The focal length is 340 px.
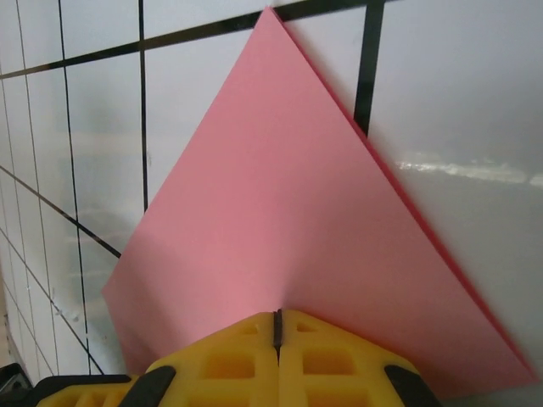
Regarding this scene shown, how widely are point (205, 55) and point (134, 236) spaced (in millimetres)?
94

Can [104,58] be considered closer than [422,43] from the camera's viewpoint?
No

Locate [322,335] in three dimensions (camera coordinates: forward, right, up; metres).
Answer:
(0.075, 0.012, -0.029)

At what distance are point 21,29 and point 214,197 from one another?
0.257 meters

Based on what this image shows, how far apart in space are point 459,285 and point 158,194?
0.369 ft

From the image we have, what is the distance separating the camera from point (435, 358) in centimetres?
6.6

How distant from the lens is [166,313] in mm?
149

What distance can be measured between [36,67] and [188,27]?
0.199 meters

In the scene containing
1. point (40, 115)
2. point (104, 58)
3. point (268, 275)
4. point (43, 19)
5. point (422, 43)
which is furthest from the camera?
point (40, 115)

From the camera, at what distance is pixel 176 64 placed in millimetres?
116

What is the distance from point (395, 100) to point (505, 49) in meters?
0.019

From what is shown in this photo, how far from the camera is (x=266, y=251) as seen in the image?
0.315 feet

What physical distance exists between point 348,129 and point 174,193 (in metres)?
0.078

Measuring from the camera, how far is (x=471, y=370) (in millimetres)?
62

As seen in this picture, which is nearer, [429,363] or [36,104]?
[429,363]

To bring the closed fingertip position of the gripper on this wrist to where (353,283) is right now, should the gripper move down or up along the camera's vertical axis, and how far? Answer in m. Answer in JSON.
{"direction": "up", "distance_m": 0.017}

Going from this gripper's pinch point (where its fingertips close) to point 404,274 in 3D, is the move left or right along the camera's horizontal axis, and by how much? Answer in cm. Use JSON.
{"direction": "right", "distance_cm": 2.5}

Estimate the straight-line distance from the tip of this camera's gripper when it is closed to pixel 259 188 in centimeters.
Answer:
4.0

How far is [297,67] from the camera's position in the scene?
3.14 inches

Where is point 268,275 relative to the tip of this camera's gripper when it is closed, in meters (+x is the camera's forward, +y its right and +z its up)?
(0.004, -0.003, 0.015)

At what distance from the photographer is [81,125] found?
191mm

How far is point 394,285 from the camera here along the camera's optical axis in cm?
7.0

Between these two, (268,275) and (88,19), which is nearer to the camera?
(268,275)

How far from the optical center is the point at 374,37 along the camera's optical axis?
6.7cm

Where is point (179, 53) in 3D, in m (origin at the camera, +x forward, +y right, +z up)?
(0.114, -0.031, 0.053)

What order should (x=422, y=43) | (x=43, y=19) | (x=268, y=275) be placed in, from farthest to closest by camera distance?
1. (x=43, y=19)
2. (x=268, y=275)
3. (x=422, y=43)

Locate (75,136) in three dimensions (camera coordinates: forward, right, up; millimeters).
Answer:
(201, -118, 42)
